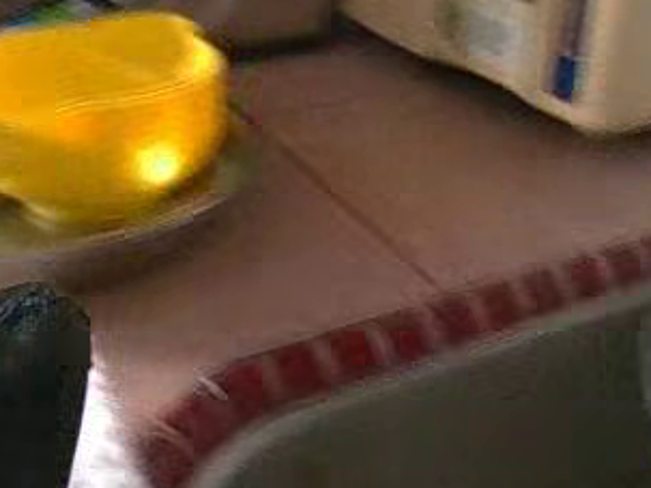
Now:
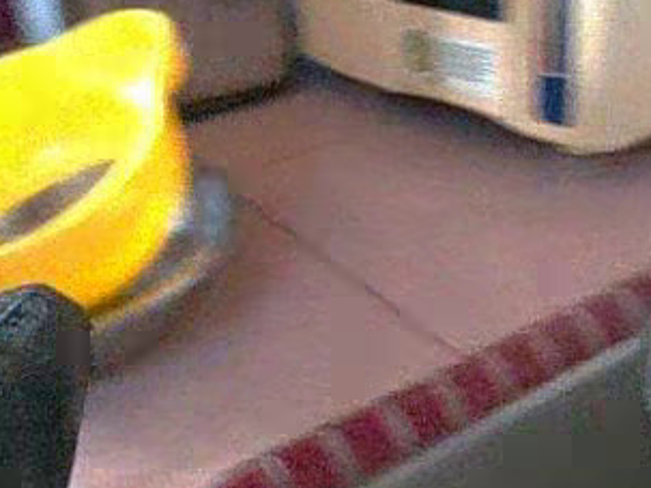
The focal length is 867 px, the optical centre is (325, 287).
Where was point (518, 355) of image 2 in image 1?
[499, 300]
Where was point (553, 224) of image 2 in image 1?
[551, 192]
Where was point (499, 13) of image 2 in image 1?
out of view
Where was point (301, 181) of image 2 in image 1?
[327, 128]
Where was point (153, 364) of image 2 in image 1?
[172, 268]
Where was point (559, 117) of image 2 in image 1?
[570, 95]
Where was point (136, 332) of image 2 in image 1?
[161, 235]
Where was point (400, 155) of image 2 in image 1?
[421, 116]
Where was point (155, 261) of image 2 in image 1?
[185, 177]
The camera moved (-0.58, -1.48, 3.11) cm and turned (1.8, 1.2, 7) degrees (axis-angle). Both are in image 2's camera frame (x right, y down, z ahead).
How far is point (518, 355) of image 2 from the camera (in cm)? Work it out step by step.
Match in image 1: (499, 300)
Lens distortion: small
Without the rotation = (499, 300) rotated by (-1.8, -1.2, -7) degrees = (482, 307)
Shift in y = 307 − 355 = -48 px
Pixels from centre = 307 − 287 = 20 px
Depth = (focal length × move down − pixels from centre × move ahead) / shift = (867 × (-1.48) − 20 × 3.11) / (-48) = (-1283.16 − 62.2) / (-48) = -1345.36 / (-48) = 28.0 cm
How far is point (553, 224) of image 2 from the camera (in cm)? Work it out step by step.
Match in image 1: (551, 192)
Lens distortion: small
Without the rotation = (551, 192) rotated by (-1.8, -1.2, -7) degrees = (520, 194)
Shift in x = 520 − 553 = -33 px
Pixels from centre = 520 − 325 = 195 px
Depth = (focal length × move right − pixels from centre × move ahead) / shift = (867 × (-0.58) − 195 × 3.11) / (-33) = (-502.86 − 606.45) / (-33) = -1109.31 / (-33) = 33.6 cm
